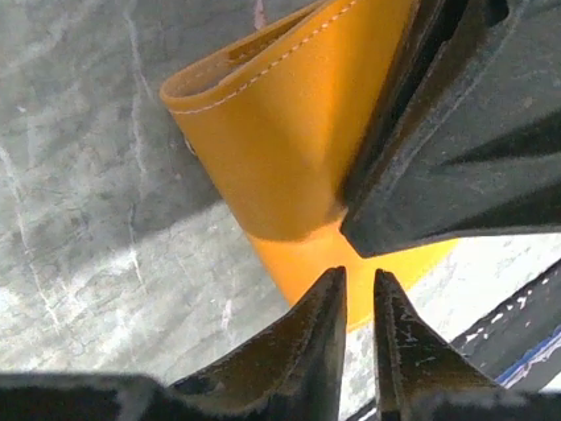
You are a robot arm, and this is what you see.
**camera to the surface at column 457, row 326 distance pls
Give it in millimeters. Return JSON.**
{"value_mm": 280}

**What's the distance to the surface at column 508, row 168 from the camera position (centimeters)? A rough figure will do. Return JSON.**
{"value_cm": 12}

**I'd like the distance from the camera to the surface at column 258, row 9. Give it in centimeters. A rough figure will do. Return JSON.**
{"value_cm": 15}

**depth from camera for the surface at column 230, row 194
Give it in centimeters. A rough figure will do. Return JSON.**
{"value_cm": 16}

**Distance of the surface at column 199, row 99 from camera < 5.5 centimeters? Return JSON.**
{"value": false}

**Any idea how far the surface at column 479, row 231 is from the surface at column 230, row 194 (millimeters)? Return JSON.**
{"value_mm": 66}

